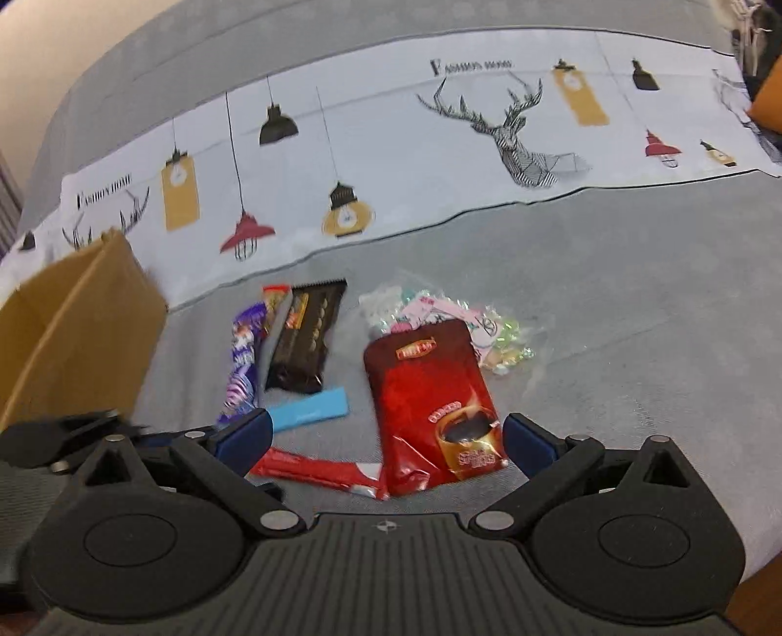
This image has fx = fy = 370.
Q: Tell me if the red bag seen at (441, 433) is wider than 20 cm.
A. Yes
B. No
A: B.
Q: From this vantage point, how far off is the red bag seen at (441, 433)?
A. 21.5 cm
B. 40.5 cm
A: A.
